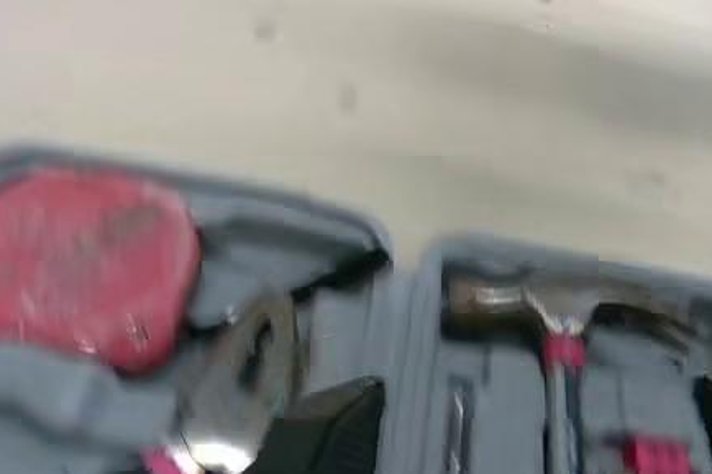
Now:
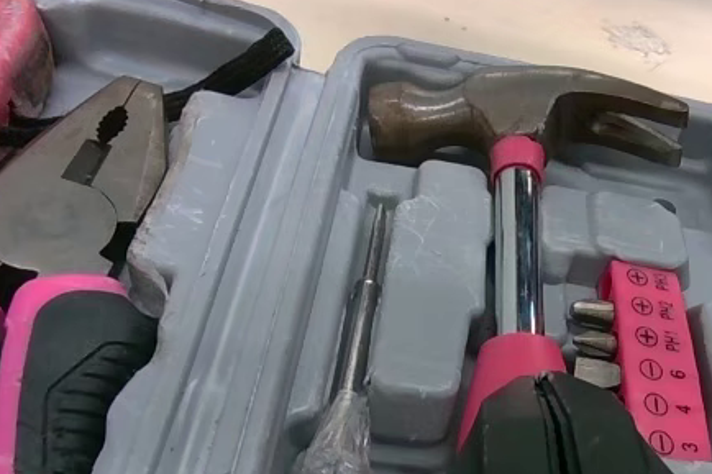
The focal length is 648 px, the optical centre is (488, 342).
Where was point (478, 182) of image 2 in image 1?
[534, 368]
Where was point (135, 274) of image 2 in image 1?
hidden
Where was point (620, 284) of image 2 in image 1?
[642, 459]
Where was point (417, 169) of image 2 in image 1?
[486, 354]
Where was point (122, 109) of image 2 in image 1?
[268, 324]
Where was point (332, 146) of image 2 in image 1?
[425, 348]
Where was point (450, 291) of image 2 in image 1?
[518, 470]
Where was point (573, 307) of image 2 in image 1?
out of view
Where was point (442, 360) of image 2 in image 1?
out of view
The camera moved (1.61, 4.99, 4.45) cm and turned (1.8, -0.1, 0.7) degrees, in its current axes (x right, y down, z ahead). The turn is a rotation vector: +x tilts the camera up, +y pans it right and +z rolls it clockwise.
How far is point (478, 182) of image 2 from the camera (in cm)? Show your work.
Same point in image 1: (534, 368)
Lens distortion: small
With the camera's turn undone = (534, 368) rotated by (-1.8, 0.1, -0.7) degrees = (536, 388)
Shift in y = 388 − 182 = 206 px
Pixels from centre = 388 − 342 = 46 px
Depth = (focal length × move down − pixels from centre × move ahead) / shift = (648 × 4.99 − 46 × 4.45) / 206 = (3233.52 − 204.7) / 206 = 3028.82 / 206 = 14.7 cm
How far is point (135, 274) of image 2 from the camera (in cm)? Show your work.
Same point in image 1: hidden, so can't triangulate
Depth ≈ 11.9 cm
